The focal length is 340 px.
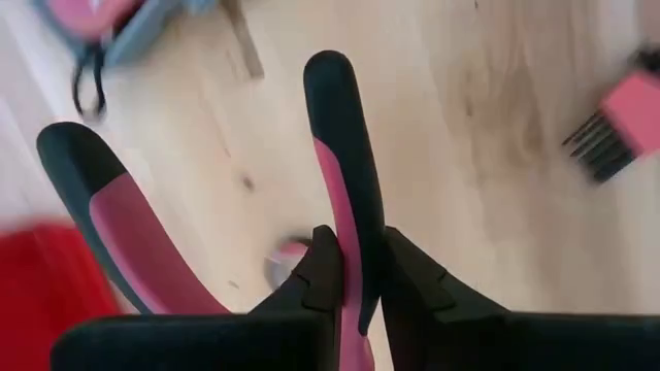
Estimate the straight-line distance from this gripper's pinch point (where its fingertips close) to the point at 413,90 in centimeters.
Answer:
10.3

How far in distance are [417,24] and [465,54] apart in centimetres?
2.9

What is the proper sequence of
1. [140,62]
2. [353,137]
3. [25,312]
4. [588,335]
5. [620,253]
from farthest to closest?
[25,312]
[140,62]
[620,253]
[353,137]
[588,335]

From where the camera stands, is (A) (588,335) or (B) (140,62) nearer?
(A) (588,335)

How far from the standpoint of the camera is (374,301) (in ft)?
0.307

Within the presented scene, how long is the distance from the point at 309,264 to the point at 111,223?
5.8 centimetres

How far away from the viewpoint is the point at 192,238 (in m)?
0.246

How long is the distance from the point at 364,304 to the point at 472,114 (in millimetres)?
124

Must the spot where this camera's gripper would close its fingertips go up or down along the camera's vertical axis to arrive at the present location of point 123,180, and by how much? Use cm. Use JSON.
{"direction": "up", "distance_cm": 2.1}

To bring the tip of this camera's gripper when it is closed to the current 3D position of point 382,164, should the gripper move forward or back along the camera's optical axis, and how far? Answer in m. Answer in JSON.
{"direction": "forward", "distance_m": 0.083}

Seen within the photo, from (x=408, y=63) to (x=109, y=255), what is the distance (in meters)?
0.155

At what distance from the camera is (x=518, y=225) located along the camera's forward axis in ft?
0.595

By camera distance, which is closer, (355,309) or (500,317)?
(500,317)

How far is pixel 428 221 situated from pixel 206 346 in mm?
174

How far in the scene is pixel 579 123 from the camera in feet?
0.527

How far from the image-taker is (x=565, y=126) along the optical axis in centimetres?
16.2

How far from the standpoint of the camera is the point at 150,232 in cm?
9.9

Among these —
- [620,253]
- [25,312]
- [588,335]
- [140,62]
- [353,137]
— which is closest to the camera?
[588,335]

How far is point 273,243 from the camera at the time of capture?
228mm

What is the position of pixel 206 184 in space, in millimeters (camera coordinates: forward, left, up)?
(229, 87, 2)

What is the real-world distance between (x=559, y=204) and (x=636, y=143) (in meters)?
0.042

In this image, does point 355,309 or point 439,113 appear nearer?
point 355,309

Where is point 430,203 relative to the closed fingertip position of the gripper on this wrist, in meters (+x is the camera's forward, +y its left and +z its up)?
(0.081, -0.046, 0.010)

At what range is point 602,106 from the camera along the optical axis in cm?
15.2

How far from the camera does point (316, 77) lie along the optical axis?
0.082 m

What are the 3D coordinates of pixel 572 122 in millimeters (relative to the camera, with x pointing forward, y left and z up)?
(161, -117, 32)

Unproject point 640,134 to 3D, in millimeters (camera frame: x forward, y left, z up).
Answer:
(147, -137, 24)
